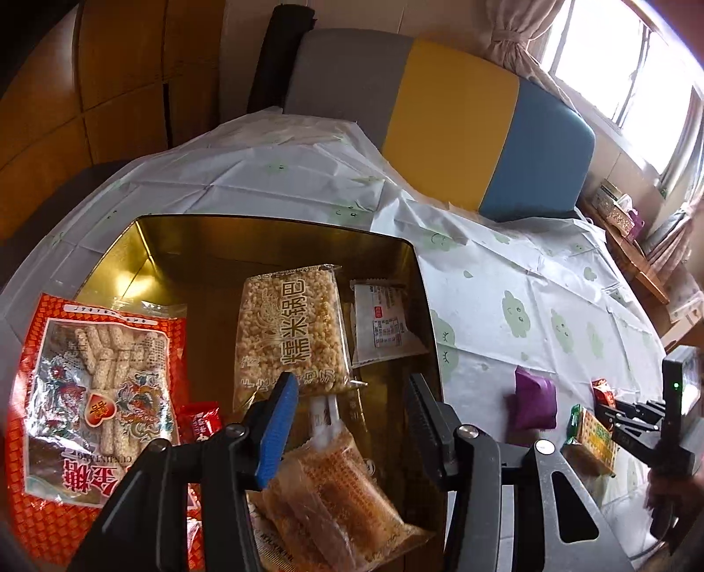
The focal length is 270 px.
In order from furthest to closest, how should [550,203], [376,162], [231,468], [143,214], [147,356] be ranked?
[550,203]
[376,162]
[143,214]
[147,356]
[231,468]

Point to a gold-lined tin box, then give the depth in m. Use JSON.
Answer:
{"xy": [273, 238], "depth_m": 0.229}

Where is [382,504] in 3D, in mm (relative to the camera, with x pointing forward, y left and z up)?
(106, -16, -96)

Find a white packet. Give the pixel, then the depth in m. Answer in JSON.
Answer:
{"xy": [385, 324], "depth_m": 0.192}

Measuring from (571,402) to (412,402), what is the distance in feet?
0.85

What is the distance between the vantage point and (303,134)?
519 mm

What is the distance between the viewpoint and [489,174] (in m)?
0.73

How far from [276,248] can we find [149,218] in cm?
13.8

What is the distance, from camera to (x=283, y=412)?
0.316ft

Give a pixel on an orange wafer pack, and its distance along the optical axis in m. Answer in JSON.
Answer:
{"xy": [335, 497], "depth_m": 0.110}

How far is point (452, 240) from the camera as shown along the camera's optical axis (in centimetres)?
32.1

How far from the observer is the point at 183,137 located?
2.723ft

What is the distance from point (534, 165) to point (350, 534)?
3.357 ft

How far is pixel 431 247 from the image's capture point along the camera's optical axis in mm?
306

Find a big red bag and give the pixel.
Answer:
[97,396]

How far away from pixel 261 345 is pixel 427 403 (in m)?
0.12

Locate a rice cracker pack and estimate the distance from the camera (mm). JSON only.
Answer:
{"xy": [293, 330], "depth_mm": 174}

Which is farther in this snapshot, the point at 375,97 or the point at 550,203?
the point at 550,203

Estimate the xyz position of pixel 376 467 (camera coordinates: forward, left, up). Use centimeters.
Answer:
(15.5, -1.7, -10.5)

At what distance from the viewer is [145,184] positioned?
32.8cm

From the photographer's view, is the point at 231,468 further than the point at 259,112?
No

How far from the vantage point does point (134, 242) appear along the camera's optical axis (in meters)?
0.20
